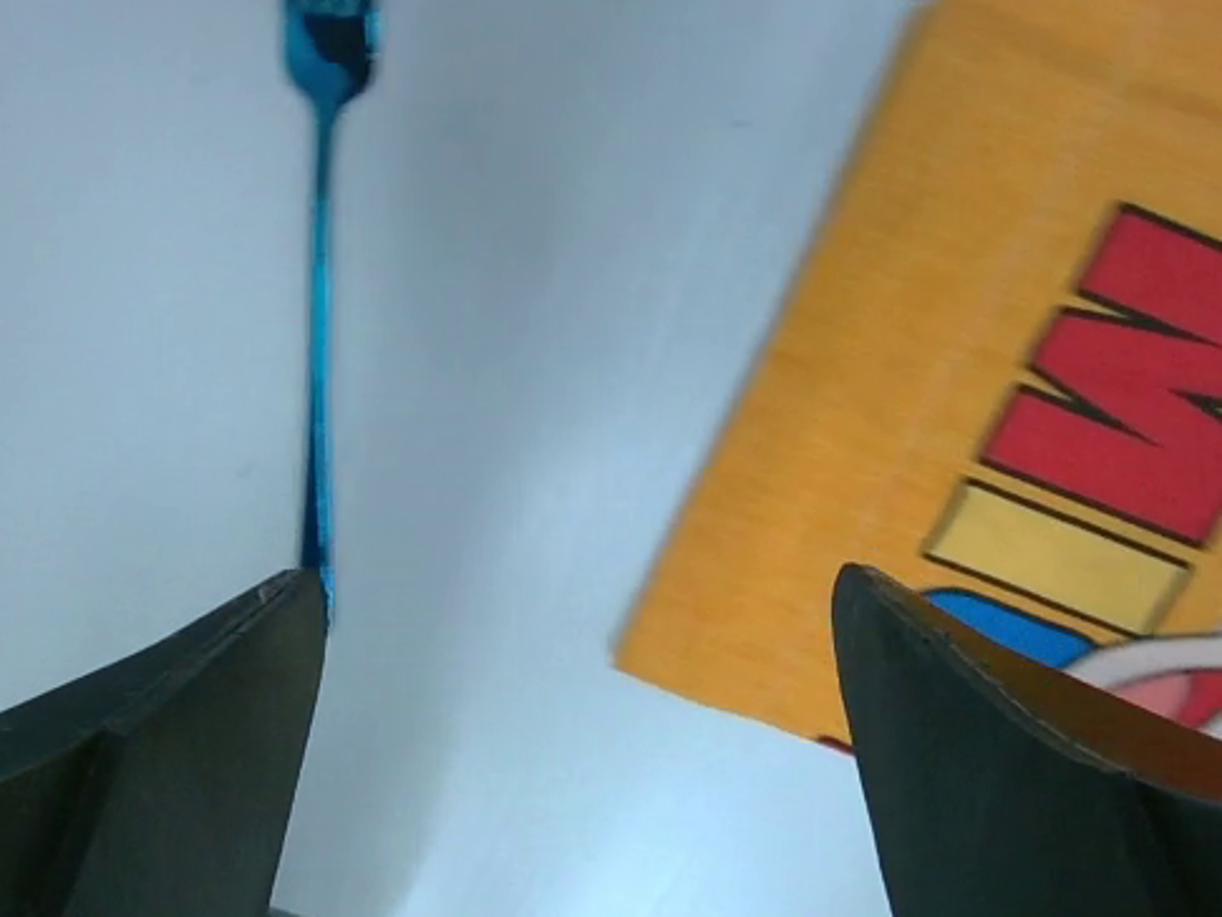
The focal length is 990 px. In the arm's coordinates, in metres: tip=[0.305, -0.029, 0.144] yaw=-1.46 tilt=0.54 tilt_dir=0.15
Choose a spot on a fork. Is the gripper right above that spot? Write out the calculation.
Fork: pixel (331, 1)
Going straight down, the gripper lands at: (593, 384)
Error right in the picture ~ -0.064 m
Error up in the picture ~ 0.099 m
Picture right, in the arm's axes = (cos(yaw), sin(yaw)) = (cos(-1.46), sin(-1.46)) = (0.111, -0.994)
Picture up, in the arm's axes = (-sin(yaw), cos(yaw)) = (0.994, 0.111)
Move = error right * picture right + error up * picture up = -0.064 * (0.111, -0.994) + 0.099 * (0.994, 0.111) = (0.091, 0.075) m
Goal = tip + move = (0.305, -0.029) + (0.091, 0.075) = (0.396, 0.046) m
Length of the move = sqrt(0.091**2 + 0.075**2) = 0.118 m
Lined up (within 0.02 m)? 0.118 >= 0.02, so no
